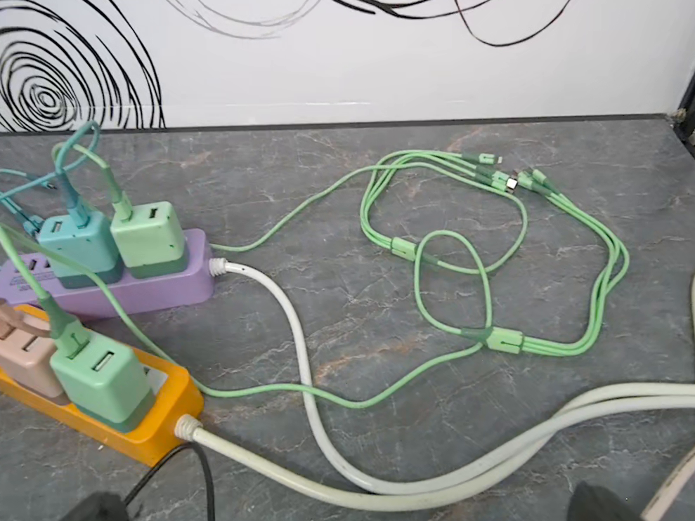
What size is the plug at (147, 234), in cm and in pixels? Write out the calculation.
True size ≈ 5.0 cm
Edge pixels: (138, 206), (161, 275)
Size in pixels = √((161 − 138)² + (275 − 206)²) = 73 px
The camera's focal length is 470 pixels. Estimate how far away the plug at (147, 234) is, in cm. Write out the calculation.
Distance = focal length × true size ÷ size in pixels = 470 × 5.0 ÷ 73 = 32.2 cm
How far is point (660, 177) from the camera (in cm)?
43.4
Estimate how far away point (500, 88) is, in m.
0.53
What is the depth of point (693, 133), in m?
0.52
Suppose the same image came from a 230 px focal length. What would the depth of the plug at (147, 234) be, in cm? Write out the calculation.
Distance = focal length × true size ÷ size in pixels = 230 × 5.0 ÷ 73 = 15.8 cm
